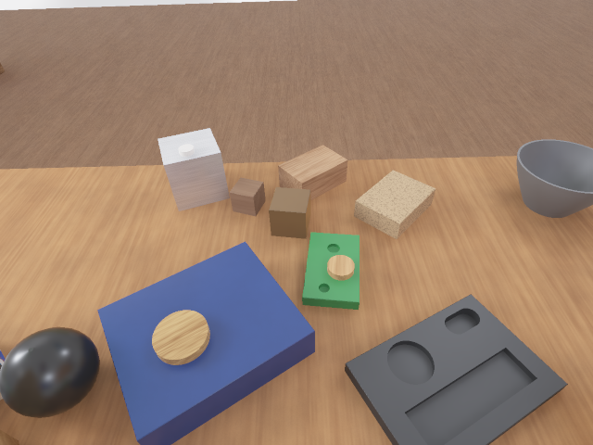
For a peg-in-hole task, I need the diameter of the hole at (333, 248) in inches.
0.5 inches
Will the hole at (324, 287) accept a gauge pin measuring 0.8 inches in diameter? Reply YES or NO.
NO
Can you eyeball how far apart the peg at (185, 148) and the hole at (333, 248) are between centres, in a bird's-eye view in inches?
8.0 inches
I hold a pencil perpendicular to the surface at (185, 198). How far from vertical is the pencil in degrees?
90 degrees
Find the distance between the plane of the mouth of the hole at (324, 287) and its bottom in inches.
0.2 inches
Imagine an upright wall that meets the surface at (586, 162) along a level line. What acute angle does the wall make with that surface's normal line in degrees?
68 degrees
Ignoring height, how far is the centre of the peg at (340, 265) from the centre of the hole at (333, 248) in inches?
1.2 inches
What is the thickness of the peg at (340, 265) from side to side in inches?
1.1 inches
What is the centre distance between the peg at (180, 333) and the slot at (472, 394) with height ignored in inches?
9.3 inches
